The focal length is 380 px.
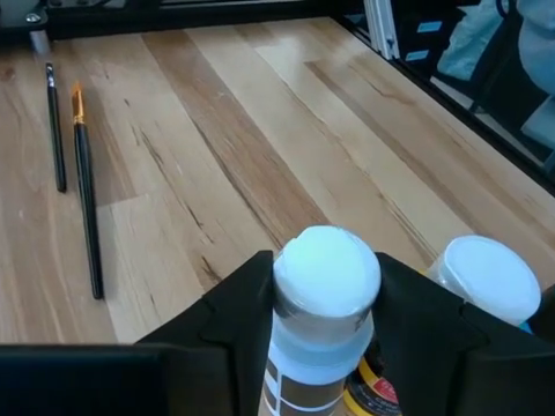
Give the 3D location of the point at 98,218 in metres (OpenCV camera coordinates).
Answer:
(-0.100, 0.006, 0.213)

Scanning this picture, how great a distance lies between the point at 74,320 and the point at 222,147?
14.4 centimetres

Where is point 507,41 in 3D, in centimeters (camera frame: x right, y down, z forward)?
(115.5, -84.2, 183.5)

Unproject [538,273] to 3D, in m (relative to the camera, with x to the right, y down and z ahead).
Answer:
(0.166, 0.041, 0.230)

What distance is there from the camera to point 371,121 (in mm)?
315

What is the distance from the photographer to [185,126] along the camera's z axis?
0.910ft

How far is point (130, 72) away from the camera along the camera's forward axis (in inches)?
12.35

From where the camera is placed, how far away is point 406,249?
0.750ft

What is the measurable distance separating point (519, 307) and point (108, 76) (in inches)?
12.52

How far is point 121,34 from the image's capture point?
1.155 feet

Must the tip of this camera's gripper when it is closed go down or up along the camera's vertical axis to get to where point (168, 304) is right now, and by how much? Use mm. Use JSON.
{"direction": "down", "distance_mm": 27}

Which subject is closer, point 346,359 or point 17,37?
point 346,359

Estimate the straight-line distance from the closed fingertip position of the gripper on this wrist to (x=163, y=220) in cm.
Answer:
13.6

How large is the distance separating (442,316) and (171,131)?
24.2 cm

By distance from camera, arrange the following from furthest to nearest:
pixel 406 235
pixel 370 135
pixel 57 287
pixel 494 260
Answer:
pixel 370 135, pixel 406 235, pixel 57 287, pixel 494 260

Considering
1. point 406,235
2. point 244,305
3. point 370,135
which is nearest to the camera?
point 244,305

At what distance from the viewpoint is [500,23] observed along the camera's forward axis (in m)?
1.863

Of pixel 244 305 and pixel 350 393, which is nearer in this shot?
pixel 244 305

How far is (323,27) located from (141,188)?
12.14 inches

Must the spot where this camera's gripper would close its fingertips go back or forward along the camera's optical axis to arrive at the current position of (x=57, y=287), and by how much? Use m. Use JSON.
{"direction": "forward", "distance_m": 0.074}

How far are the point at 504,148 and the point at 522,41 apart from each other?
321mm

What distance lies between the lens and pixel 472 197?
0.269 m

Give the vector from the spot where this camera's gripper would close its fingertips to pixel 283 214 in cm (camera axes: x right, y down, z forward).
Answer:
(-1.0, -1.6, 12.5)

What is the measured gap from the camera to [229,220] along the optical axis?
0.225 metres

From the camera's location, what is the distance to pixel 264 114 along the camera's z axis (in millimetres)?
300

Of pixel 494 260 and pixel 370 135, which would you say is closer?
pixel 494 260

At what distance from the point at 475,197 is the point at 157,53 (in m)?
0.292
